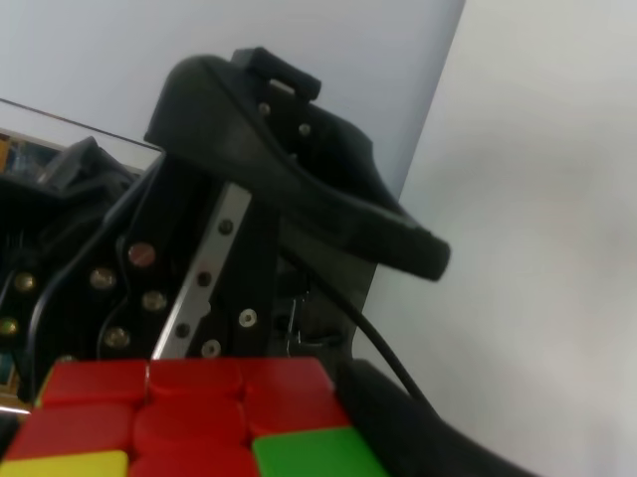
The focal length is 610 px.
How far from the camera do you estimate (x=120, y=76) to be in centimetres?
76.6

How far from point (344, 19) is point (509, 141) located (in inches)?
11.64

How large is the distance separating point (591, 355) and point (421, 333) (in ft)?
0.917

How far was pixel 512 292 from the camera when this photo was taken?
2.010 ft

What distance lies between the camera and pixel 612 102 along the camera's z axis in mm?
560

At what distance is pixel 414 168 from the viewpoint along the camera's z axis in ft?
2.942

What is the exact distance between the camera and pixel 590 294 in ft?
1.694

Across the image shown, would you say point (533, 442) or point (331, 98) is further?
point (331, 98)

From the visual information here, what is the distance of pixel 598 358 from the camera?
48.9cm

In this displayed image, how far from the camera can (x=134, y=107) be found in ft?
2.552

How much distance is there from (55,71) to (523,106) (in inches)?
21.81

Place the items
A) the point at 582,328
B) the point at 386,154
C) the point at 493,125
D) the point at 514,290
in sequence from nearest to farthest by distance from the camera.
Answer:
the point at 582,328 < the point at 514,290 < the point at 493,125 < the point at 386,154

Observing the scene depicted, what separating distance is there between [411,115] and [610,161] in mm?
397

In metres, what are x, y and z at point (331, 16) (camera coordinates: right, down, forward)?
(0.010, -0.316, 0.825)

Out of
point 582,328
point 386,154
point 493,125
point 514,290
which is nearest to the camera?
point 582,328

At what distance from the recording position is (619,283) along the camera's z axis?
0.491m

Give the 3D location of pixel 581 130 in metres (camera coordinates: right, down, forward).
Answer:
(0.245, -0.115, 0.588)

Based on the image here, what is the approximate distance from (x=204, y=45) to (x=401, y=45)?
0.279 metres

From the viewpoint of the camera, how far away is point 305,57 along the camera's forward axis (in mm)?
837

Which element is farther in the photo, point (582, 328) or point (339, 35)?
point (339, 35)

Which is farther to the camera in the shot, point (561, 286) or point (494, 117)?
point (494, 117)

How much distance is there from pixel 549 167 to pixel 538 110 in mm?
81

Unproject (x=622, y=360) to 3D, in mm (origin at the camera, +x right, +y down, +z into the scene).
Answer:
(226, 83, 467)
